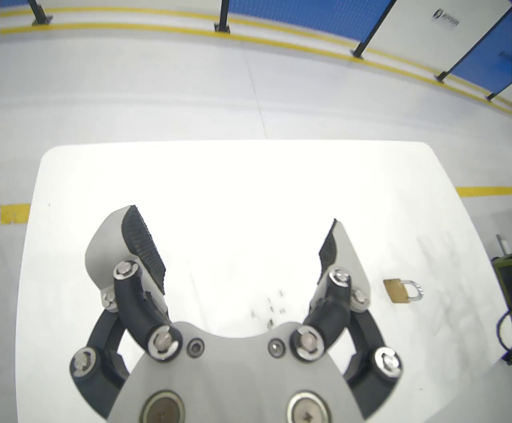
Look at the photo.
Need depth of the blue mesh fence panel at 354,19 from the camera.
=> 173.5 centimetres.
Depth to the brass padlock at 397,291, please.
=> 33.7 centimetres.
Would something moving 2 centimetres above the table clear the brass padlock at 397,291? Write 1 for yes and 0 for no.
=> 0
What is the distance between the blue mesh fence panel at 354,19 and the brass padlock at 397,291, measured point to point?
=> 263.8 centimetres.
